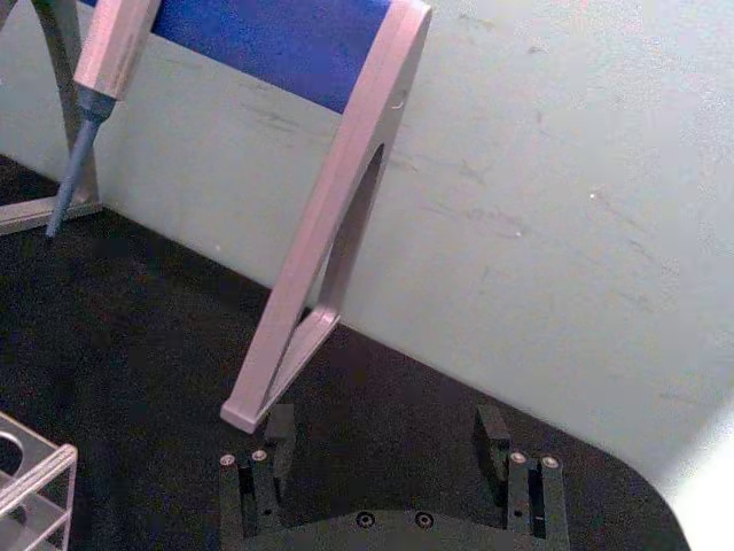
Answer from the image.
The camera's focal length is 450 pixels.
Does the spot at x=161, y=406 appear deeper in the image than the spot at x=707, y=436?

No

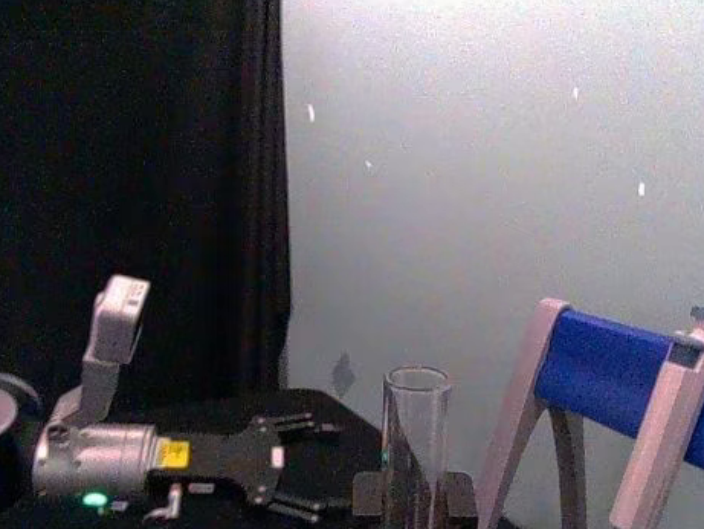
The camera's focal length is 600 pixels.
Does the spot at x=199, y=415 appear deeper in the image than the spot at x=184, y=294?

No

